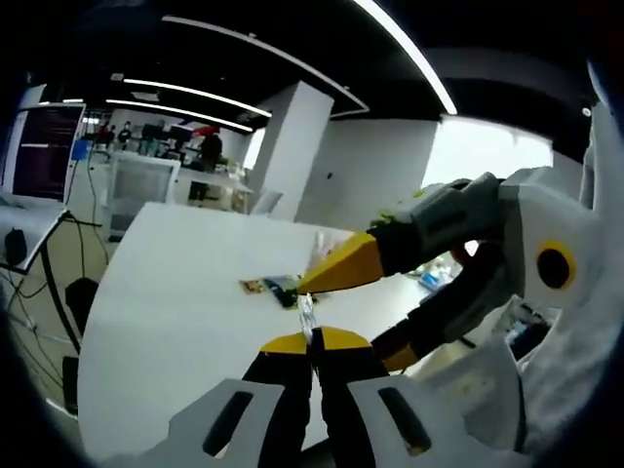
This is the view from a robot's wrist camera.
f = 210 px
Let me know whether pixel 294,160 is farther from the camera than 4 m. Write 1 for yes and 0 for no.

0

what is distance of pixel 194,190 to the camera
[metres]

3.68 m

what depth is pixel 227,303 at
[metres]

0.41 m

Range to pixel 266,152? [metres]

2.90 m

What distance separates pixel 304,242 from the camera? [metres]

1.07 m

